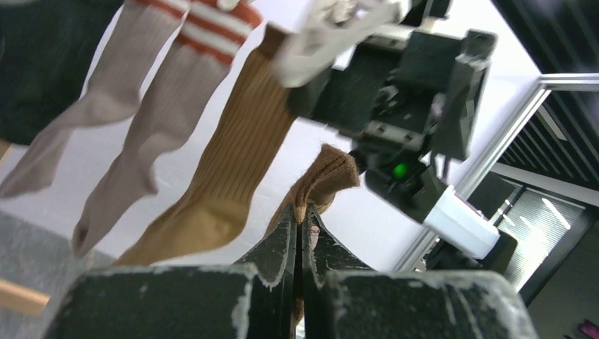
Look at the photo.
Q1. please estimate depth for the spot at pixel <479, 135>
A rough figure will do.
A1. 810 millimeters

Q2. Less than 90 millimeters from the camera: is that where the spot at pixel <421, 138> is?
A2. Nope

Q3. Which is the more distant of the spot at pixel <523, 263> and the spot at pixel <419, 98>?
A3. The spot at pixel <523, 263>

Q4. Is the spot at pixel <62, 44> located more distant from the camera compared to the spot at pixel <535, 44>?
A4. Nope

